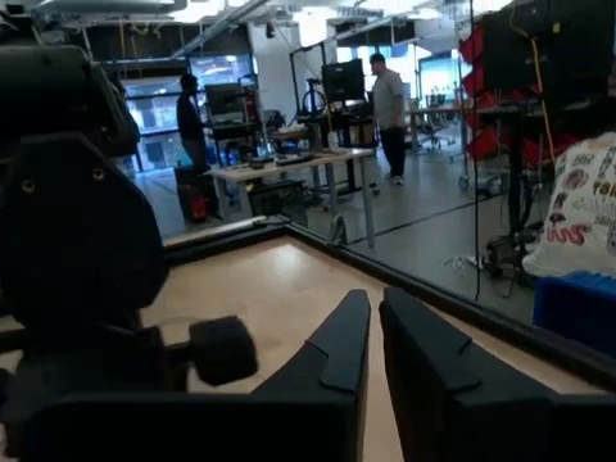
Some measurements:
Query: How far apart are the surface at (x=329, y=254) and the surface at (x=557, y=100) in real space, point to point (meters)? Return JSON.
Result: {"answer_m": 1.84}
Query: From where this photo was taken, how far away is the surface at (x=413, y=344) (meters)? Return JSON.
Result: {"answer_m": 0.07}
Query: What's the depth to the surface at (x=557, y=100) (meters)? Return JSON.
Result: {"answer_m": 1.93}
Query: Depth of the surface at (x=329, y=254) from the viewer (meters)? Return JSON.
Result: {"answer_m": 0.69}
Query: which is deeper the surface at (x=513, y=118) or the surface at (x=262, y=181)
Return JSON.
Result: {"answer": "surface at (x=262, y=181)"}
